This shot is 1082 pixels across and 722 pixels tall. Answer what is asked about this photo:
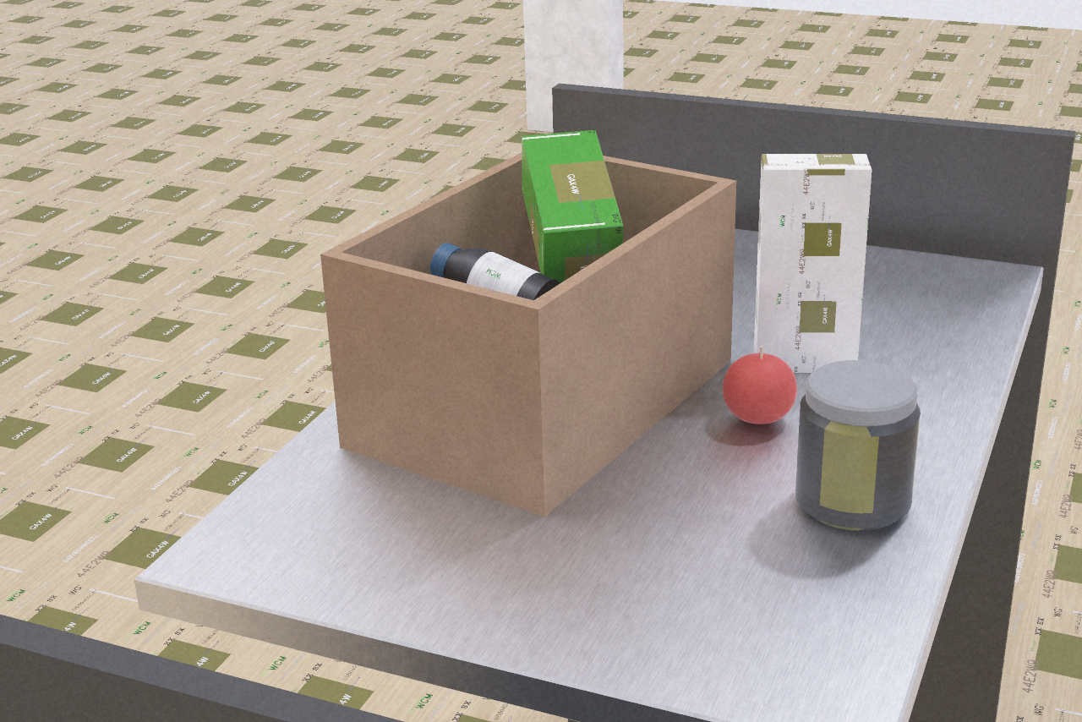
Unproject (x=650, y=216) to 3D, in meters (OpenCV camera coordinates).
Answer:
(0.096, -0.126, 1.327)

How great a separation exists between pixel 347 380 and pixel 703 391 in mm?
311

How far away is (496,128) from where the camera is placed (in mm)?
4449

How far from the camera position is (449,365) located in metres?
1.126

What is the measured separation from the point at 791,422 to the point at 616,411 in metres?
0.159

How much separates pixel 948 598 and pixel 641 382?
72.5cm

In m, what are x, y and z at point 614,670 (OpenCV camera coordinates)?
(0.047, 0.197, 0.967)

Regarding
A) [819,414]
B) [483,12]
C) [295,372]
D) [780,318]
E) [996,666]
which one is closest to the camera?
[819,414]

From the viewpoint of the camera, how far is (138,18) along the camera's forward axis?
5777mm

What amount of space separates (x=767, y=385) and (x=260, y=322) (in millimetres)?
2214

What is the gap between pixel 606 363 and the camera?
3.799 feet

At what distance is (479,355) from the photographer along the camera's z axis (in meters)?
1.104

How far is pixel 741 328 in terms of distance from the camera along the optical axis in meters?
1.412

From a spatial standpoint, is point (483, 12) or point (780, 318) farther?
point (483, 12)

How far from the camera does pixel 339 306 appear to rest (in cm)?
116.8

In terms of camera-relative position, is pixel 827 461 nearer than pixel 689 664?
No

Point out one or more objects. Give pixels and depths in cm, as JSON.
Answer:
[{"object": "jar", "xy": [857, 445], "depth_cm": 106.5}]

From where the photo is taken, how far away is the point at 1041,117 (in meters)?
4.398
